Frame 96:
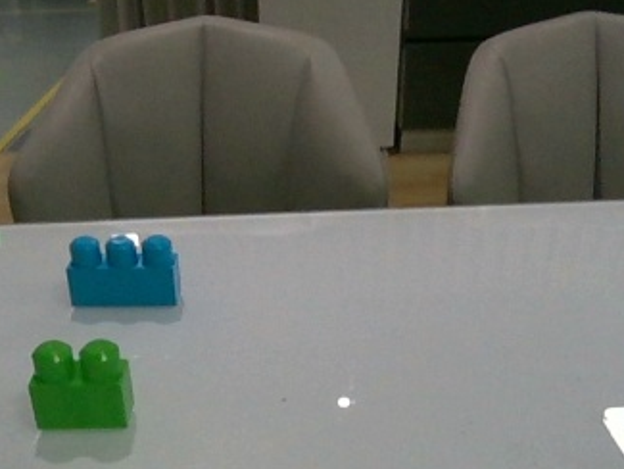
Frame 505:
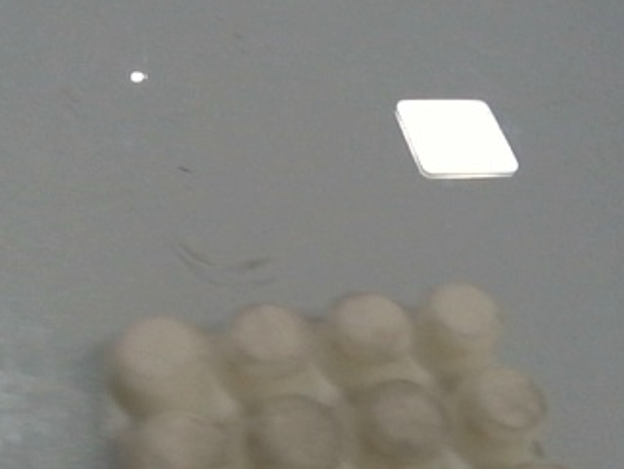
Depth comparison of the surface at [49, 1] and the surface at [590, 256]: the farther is the surface at [49, 1].
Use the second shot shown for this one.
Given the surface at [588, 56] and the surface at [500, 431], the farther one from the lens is the surface at [588, 56].
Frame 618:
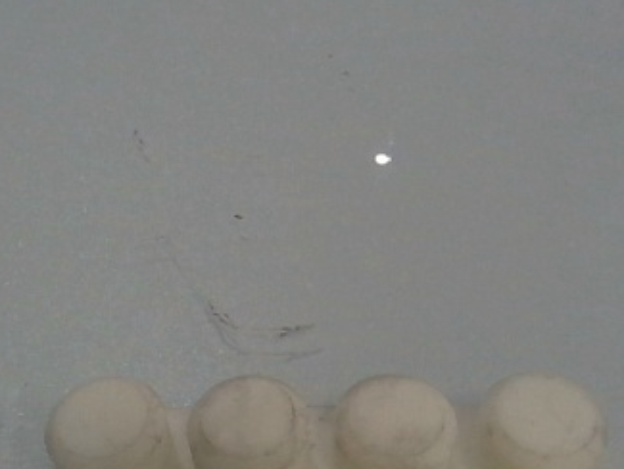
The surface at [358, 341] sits 9 in from the camera.
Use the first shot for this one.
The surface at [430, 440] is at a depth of 20 in.
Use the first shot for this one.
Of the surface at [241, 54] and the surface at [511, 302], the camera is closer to the surface at [511, 302].
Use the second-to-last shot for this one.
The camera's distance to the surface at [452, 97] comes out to 14 in.
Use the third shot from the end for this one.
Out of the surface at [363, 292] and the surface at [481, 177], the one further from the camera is the surface at [481, 177].
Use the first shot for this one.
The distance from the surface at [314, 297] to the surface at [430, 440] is 9 in.
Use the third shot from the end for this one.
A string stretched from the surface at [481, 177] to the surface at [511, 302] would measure 13 in.
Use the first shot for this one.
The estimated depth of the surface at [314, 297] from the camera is 28 in.
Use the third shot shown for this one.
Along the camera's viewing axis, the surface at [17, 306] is 9 in out.
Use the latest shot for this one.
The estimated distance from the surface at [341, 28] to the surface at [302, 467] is 10 in.
